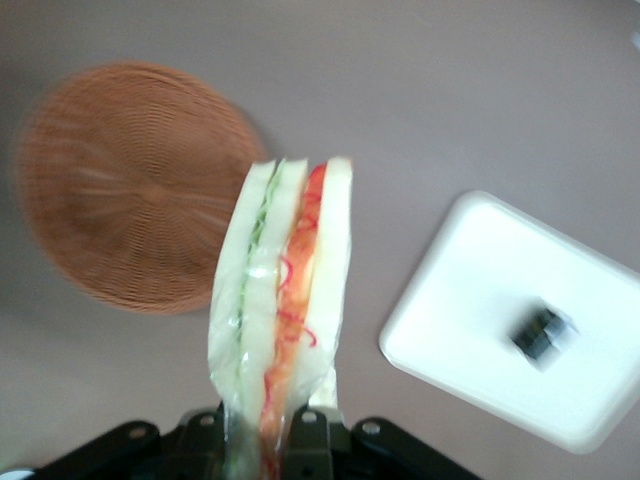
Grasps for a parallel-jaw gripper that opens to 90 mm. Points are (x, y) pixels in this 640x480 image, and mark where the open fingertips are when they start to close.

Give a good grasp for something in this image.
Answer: [[513, 351], [560, 311]]

